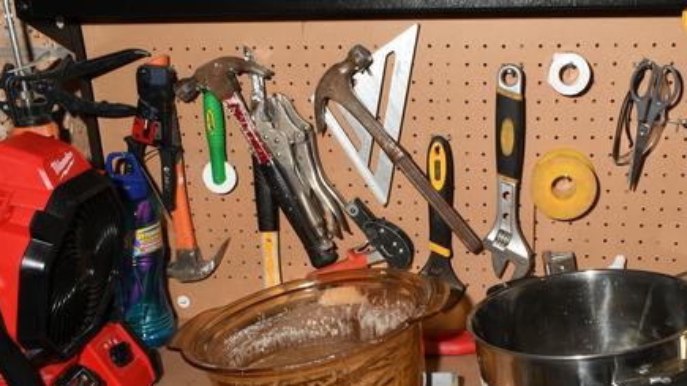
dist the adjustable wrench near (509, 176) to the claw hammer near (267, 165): 0.28 m
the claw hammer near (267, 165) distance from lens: 1.32 m
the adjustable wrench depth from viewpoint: 1.28 m
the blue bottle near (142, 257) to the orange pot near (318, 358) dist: 0.36 m
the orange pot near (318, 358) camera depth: 1.08 m
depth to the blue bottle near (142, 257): 1.34 m
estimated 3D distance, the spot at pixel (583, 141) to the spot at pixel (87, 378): 0.59 m
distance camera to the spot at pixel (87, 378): 1.20 m
